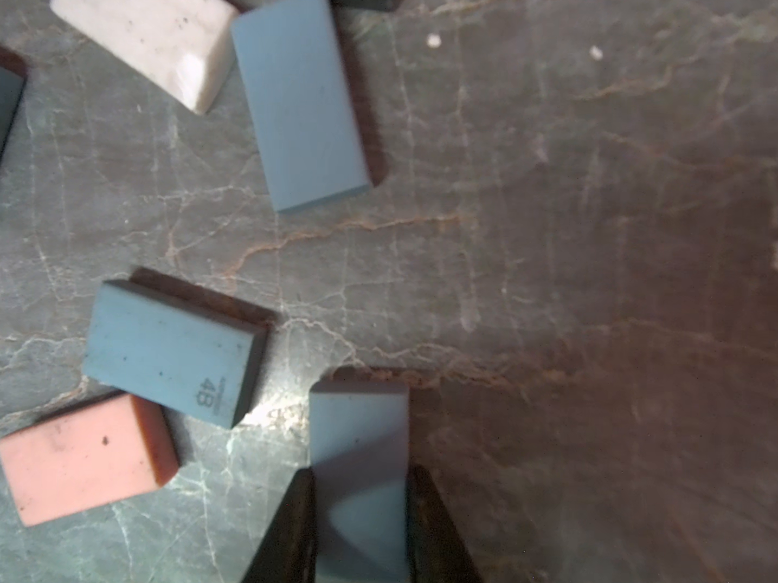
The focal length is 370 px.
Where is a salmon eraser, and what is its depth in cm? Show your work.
Location: (92, 457)
Endpoints: (9, 484), (169, 431)
Apparent size = sqrt((169 - 9)^2 + (484 - 431)^2) = 169 px
Physical size: about 4.7 cm
Distance from the camera = focal length * physical size / apparent size = 370 * 4.7 / 169 = 10.3 cm
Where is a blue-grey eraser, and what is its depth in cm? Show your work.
Location: (284, 37)
Endpoints: (251, 112), (348, 88)
Apparent size = sqrt((348 - 251)^2 + (112 - 88)^2) = 100 px
Physical size: about 2.4 cm
Distance from the camera = focal length * physical size / apparent size = 370 * 2.4 / 100 = 8.9 cm
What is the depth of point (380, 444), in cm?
9.0
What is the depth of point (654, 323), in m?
0.089
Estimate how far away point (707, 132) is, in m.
0.085
